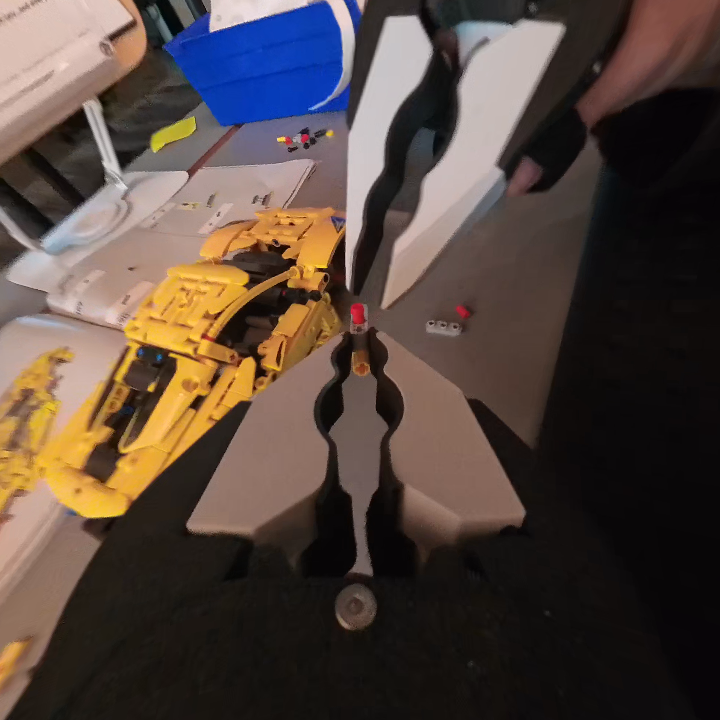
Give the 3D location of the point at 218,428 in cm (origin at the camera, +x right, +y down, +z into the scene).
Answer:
(-3.5, 1.7, 8.6)

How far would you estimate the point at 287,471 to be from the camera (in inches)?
2.93

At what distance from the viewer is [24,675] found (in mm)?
178

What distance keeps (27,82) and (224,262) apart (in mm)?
264

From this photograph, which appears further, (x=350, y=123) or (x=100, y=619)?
(x=350, y=123)

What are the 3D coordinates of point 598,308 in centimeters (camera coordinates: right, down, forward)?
(12.9, -2.7, 18.4)

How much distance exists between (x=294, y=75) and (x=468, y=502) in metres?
0.531

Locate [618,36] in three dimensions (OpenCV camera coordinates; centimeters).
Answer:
(7.7, -9.6, 10.3)

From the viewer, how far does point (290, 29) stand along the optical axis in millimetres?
387

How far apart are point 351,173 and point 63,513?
27.1 cm

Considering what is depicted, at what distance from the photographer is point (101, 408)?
7.43 inches

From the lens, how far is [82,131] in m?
2.145

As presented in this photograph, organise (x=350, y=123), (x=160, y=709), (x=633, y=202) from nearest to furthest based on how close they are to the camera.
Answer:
(x=160, y=709) < (x=350, y=123) < (x=633, y=202)

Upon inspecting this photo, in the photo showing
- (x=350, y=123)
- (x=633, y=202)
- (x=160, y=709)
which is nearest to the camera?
(x=160, y=709)

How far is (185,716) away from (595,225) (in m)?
0.282

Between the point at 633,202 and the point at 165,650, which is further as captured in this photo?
the point at 633,202

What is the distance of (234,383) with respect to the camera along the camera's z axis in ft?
0.613

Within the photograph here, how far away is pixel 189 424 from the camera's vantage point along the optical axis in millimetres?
179

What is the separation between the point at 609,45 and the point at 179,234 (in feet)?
1.276

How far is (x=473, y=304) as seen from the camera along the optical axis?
231 mm

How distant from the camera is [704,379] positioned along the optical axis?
0.145 meters

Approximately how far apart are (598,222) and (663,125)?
0.182 feet
